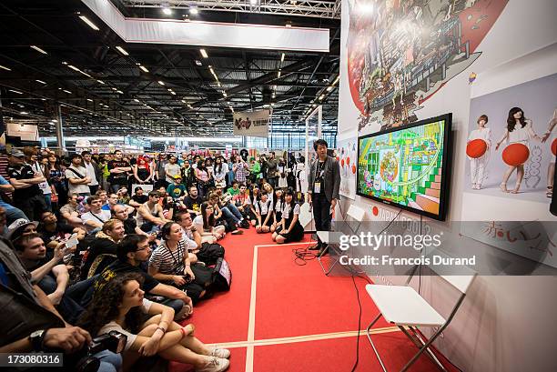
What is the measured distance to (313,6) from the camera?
509cm

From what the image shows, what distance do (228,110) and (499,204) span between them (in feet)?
53.5

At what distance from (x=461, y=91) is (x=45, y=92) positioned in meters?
16.7

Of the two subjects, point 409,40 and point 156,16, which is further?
point 156,16

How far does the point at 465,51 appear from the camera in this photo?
1.68 m

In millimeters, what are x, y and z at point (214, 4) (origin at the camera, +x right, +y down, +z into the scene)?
(-1369, -3883, 4844)

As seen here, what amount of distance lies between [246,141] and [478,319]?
23468 millimetres

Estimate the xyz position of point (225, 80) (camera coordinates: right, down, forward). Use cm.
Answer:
(-231, -459, 987)

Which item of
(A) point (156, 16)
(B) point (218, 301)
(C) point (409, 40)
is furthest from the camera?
(A) point (156, 16)

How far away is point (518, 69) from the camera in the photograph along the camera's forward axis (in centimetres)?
131

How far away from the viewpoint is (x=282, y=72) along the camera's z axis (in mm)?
8508

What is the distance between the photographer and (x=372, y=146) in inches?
116

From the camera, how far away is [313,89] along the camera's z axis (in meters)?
12.1

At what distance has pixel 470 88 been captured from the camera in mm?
1652

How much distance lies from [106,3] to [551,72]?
6.18 m

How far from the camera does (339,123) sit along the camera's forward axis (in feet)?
14.5

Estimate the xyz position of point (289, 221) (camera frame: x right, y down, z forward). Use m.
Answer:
(0.25, 0.79, 5.08)

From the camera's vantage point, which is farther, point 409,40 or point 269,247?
point 269,247

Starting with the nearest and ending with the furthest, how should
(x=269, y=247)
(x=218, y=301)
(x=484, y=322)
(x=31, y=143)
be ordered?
(x=484, y=322)
(x=218, y=301)
(x=269, y=247)
(x=31, y=143)

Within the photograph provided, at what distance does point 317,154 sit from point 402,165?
169 cm

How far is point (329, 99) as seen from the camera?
46.9 feet

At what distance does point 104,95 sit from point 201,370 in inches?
610

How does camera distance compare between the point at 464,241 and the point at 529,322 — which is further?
the point at 464,241
